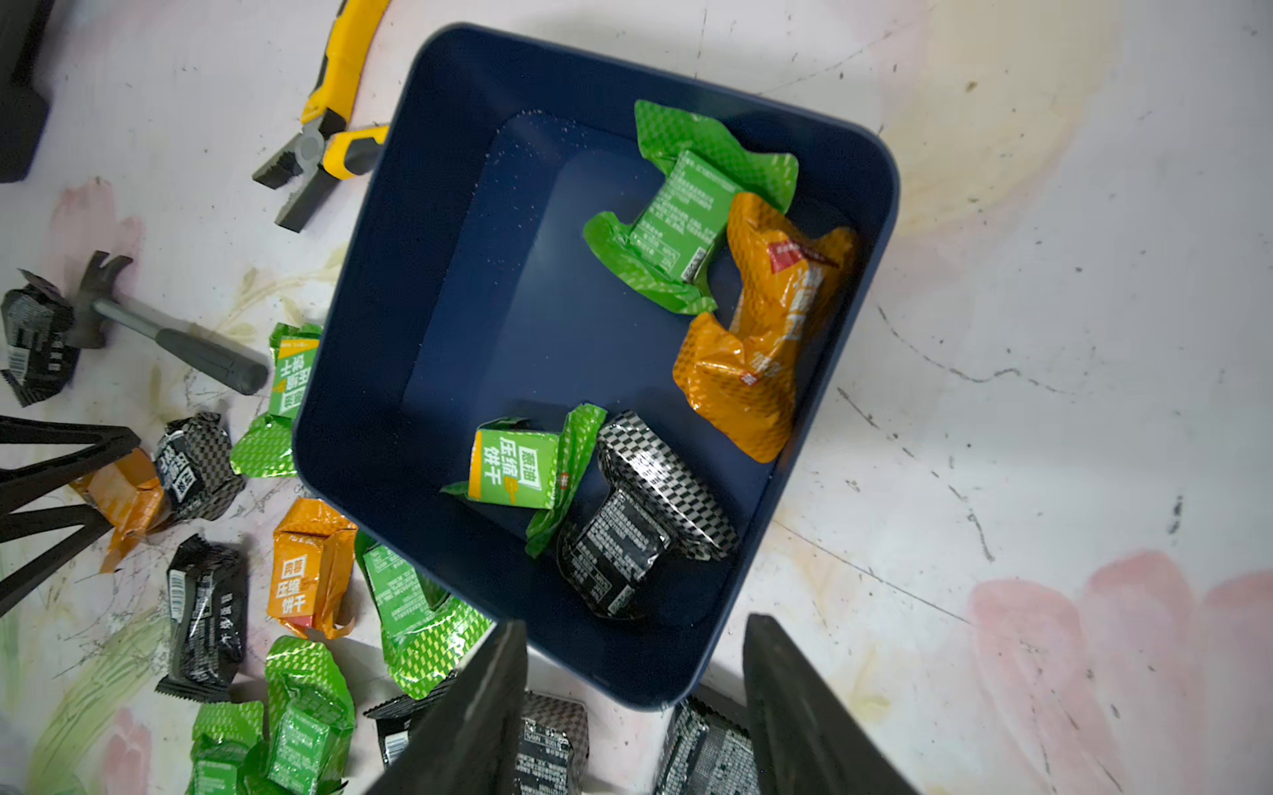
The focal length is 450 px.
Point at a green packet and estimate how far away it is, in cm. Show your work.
Pixel: (262, 451)
Edge pixels: (261, 476), (287, 325)
Size in pixels = sqrt((287 - 261)^2 + (476 - 325)^2) = 153 px
True size ≈ 7.8 cm
Depth = focal length * true size / size in pixels = 450 * 7.8 / 153 = 22.9 cm
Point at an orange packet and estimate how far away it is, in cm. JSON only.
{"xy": [736, 368], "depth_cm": 16.6}
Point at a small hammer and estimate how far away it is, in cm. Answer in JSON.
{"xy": [214, 360], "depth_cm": 26.7}
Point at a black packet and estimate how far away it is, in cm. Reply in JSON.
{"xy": [205, 572], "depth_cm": 25.8}
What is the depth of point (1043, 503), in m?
0.166
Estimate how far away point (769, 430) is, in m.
0.179
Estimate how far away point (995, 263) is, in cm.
17.1
